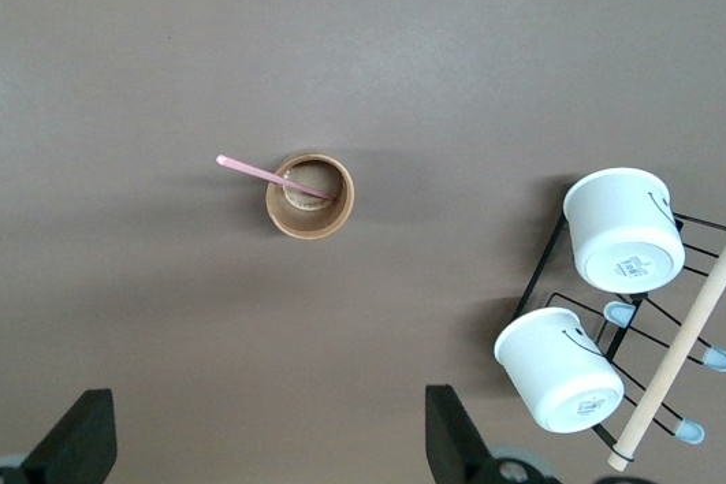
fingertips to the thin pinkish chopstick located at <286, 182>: 13.3 inches
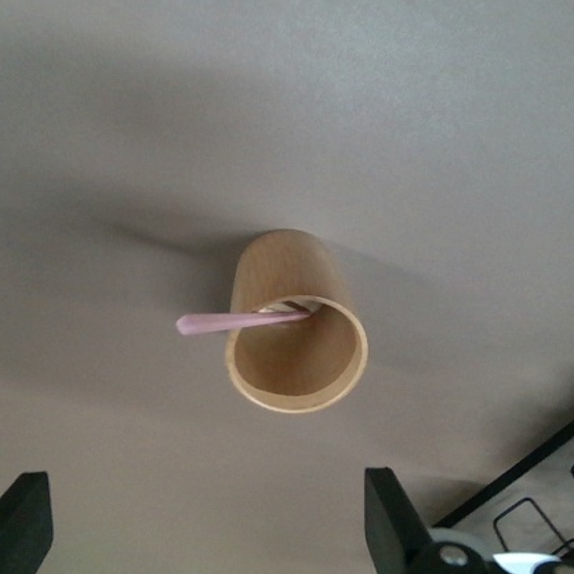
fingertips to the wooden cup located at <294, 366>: 7.9 inches
